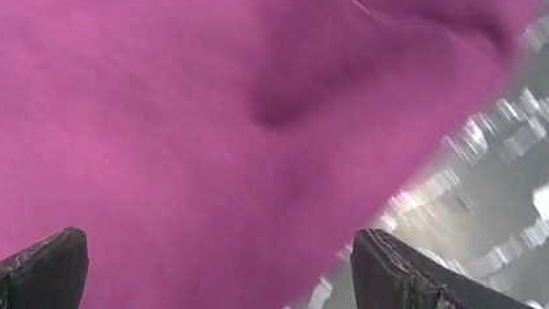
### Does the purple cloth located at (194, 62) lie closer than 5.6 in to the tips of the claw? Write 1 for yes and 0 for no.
1

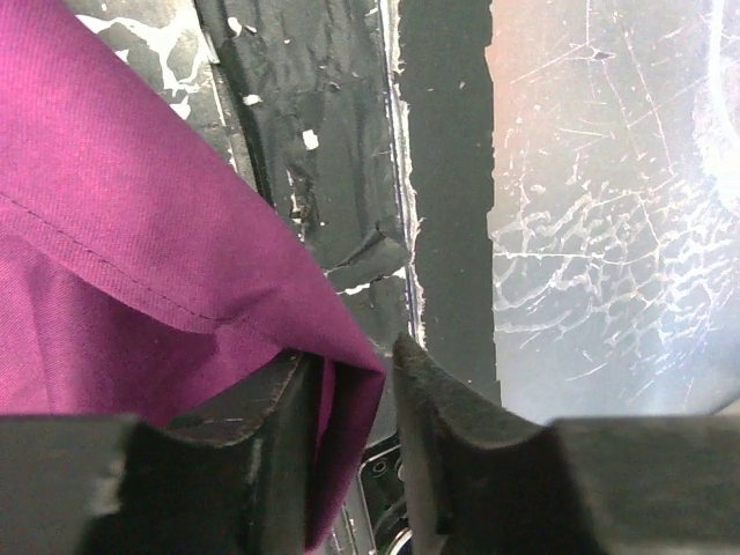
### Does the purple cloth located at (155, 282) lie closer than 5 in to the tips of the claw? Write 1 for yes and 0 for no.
1

